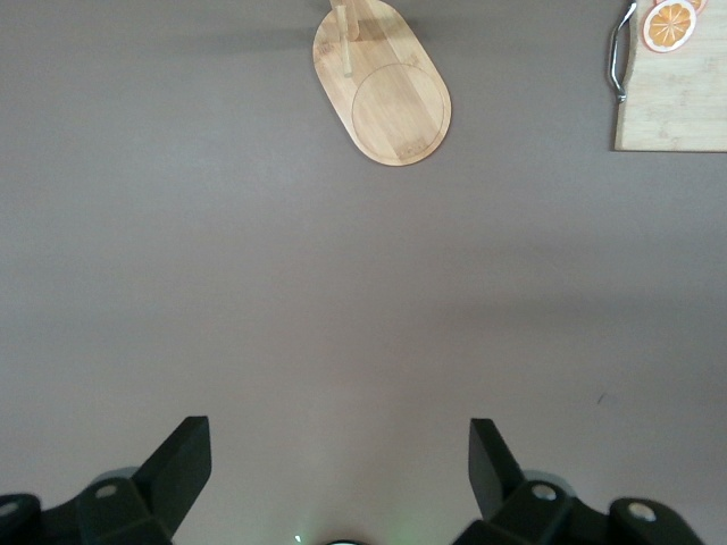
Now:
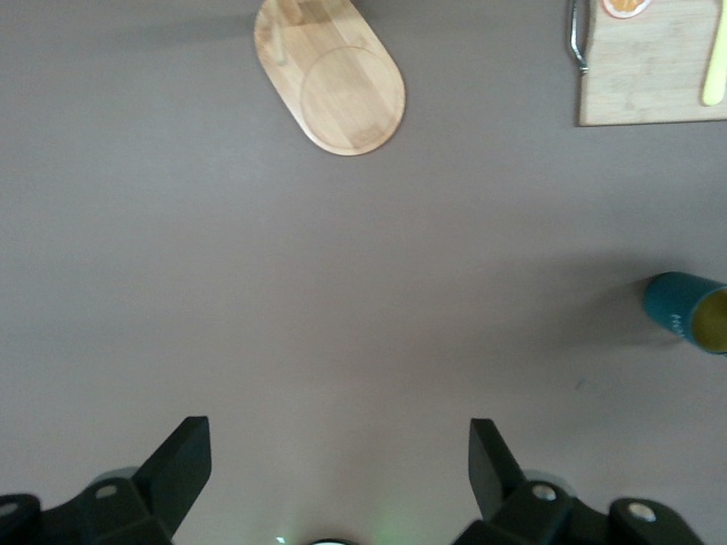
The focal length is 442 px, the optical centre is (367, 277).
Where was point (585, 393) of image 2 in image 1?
[606, 408]
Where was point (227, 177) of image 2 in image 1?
[275, 180]
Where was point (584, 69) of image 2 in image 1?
[622, 98]
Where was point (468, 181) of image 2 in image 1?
[505, 196]
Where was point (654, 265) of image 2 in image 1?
[679, 286]
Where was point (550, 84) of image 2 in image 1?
[588, 110]
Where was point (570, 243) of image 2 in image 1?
[600, 261]
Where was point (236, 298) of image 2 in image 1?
[274, 296]
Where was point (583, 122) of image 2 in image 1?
[618, 146]
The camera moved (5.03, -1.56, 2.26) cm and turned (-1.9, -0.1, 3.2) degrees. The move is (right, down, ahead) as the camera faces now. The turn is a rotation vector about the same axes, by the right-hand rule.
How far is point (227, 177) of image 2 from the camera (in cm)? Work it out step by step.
Same point in image 1: (275, 180)
Lens distortion: small
Corrected for the turn = (275, 180) rotated by (1.9, 0.1, -3.2) degrees = (269, 170)
Parallax in x = 269 - 227 = 42 px
Pixels from centre = 269 - 367 = -98 px
Depth = (focal length · move right - pixels from centre · move ahead) / parallax = (442 · 5.03 - (-98) · 2.26) / 42 = (2223.26 - (-221.48)) / 42 = 2444.74 / 42 = 58.2 cm
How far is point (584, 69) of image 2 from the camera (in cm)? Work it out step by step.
Same point in image 1: (622, 98)
Lens distortion: small
Corrected for the turn = (622, 98) rotated by (1.9, 0.1, -3.2) degrees = (616, 66)
Parallax in x = 616 - 584 = 32 px
Pixels from centre = 616 - 367 = 249 px
Depth = (focal length · move right - pixels from centre · move ahead) / parallax = (442 · 5.03 - 249 · 2.26) / 32 = (2223.26 - 562.74) / 32 = 1660.52 / 32 = 51.9 cm
